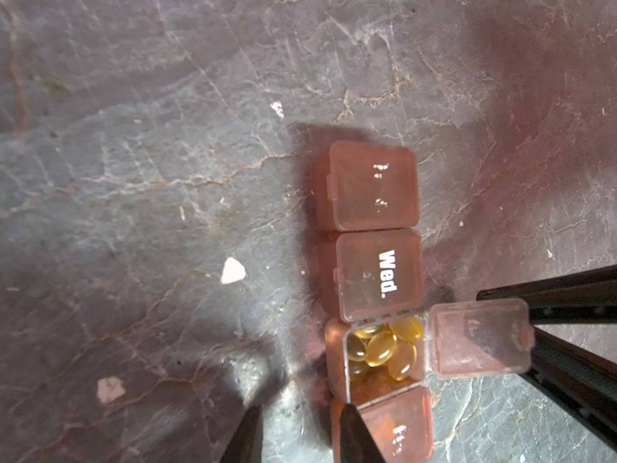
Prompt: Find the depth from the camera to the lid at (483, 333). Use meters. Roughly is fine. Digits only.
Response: 0.12

